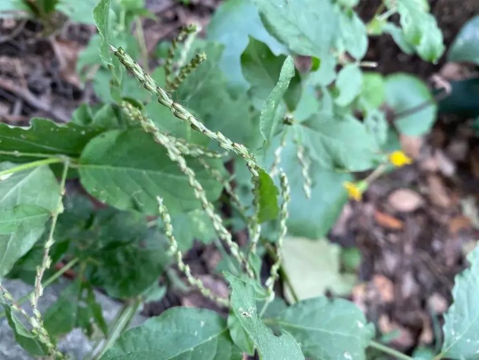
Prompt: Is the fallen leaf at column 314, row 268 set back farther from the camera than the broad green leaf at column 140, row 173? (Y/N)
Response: Y

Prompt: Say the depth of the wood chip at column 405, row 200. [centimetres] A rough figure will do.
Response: 51 cm

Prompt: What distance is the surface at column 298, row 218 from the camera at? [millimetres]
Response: 375 mm

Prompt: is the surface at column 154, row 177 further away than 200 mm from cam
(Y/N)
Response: Y

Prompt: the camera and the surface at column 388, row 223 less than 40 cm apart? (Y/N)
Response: N

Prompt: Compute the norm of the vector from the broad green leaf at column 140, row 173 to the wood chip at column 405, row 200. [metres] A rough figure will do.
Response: 0.29 m

